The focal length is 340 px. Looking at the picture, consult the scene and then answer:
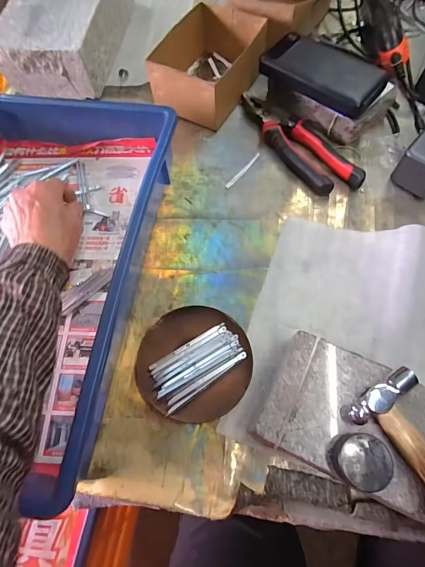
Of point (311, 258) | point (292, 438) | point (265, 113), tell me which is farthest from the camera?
point (265, 113)

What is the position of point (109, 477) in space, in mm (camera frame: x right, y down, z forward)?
(-97, 184, 318)

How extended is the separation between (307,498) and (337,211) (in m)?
0.314

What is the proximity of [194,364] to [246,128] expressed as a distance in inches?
13.74

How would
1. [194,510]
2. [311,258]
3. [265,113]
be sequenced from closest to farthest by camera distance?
[194,510]
[311,258]
[265,113]

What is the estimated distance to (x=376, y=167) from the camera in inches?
17.57

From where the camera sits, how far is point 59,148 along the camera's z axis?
1.592 feet

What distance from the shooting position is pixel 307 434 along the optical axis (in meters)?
0.273

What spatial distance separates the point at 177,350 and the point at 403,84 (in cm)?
49.7

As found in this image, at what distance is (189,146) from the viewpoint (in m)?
0.482

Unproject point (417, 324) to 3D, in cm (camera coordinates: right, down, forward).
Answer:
(21.4, 4.3, 35.1)

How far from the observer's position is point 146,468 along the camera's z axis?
322mm

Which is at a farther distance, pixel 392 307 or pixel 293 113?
pixel 293 113

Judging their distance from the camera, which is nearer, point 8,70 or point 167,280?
point 167,280

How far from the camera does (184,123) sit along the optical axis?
494 mm

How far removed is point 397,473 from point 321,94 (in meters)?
0.424

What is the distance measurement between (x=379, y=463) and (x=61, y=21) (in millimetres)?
643

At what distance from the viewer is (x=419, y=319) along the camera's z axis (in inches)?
13.86

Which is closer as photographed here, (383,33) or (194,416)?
(194,416)

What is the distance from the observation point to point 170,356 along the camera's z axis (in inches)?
13.82

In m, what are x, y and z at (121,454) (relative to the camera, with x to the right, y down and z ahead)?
(-0.089, 0.167, 0.329)

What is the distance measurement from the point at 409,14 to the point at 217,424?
2.329 feet

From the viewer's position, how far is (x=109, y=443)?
33.3 centimetres
